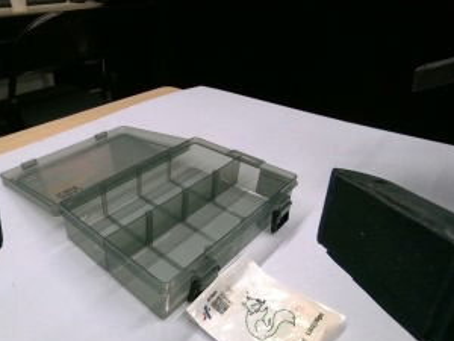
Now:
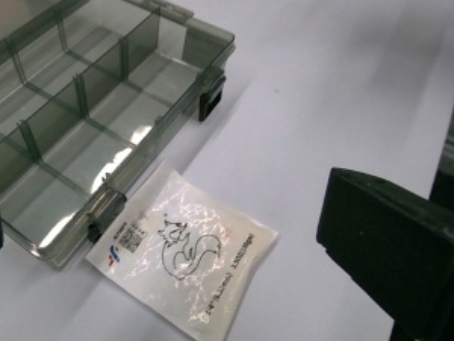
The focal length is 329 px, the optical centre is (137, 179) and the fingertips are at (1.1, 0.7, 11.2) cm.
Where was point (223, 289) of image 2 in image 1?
out of view
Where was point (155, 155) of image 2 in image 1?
[236, 251]
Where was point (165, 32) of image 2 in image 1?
[243, 172]
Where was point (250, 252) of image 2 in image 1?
[321, 325]
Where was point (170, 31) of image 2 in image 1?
[247, 171]
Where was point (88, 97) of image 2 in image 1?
[189, 206]
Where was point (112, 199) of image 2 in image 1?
[209, 267]
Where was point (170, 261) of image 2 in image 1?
[252, 325]
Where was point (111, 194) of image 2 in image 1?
[209, 263]
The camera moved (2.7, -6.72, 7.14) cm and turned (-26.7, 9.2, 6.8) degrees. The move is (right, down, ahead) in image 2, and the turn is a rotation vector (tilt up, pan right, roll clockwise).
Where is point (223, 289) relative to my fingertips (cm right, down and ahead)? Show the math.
Same point in image 1: out of view, so can't triangulate
Estimated depth: about 17.3 cm
Right of the camera = (x - centre x) * depth / focal length = (223 - 137) * 17.3 / 329 = 4.5 cm
Down from the camera = (y - centre y) * depth / focal length = (289 - 179) * 17.3 / 329 = 5.8 cm
Offset = (right, down, depth) - fingertips = (4.5, 5.8, 17.3) - (1.1, 0.7, 11.2) = (3.4, 5.1, 6.1) cm
Between the fingers? no
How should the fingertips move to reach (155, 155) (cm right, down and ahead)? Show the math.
Same point in image 1: (236, 251)
Lens distortion: small
Corrected for the turn = (236, 251) rotated by (26.7, -9.2, -6.8) degrees = (179, 86)
Parallax in y = 86 - 155 = -69 px
Pixels from centre = 86 - 179 = -93 px
Depth = (focal length * move down - pixels from centre * move ahead) / parallax = (329 * (-6.72) - (-93) * 7.14) / (-69) = (-2210.88 - (-664.02)) / (-69) = -1546.86 / (-69) = 22.4 cm
Right of the camera = (x - centre x) * depth / focal length = (155 - 137) * 22.4 / 329 = 1.2 cm
Down from the camera = (y - centre y) * depth / focal length = (155 - 179) * 22.4 / 329 = -1.6 cm
Offset = (right, down, depth) - fingertips = (1.2, -1.6, 22.4) - (1.1, 0.7, 11.2) = (0.1, -2.3, 11.2) cm
Between the fingers? no
